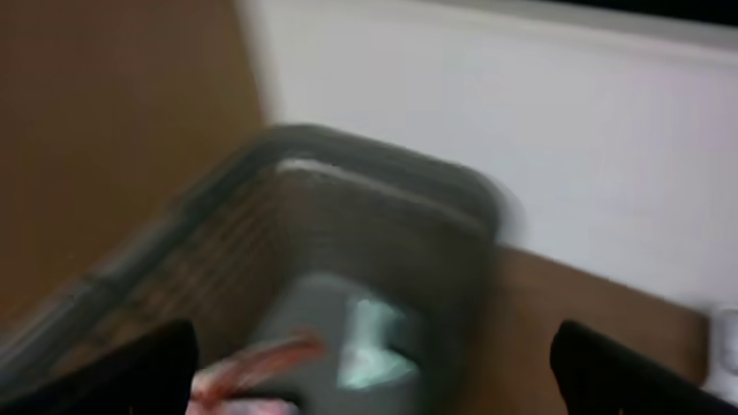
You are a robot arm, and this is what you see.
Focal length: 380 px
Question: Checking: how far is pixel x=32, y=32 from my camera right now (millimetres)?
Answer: Close to 356 mm.

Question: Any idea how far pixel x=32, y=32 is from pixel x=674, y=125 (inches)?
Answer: About 27.2 in, straight-line.

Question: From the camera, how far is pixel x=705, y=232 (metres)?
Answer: The camera is 0.503 m from pixel x=705, y=232.

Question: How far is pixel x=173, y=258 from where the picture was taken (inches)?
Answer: 14.8 in or so.

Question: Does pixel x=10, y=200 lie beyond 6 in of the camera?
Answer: yes

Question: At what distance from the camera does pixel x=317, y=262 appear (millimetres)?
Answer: About 584 mm.

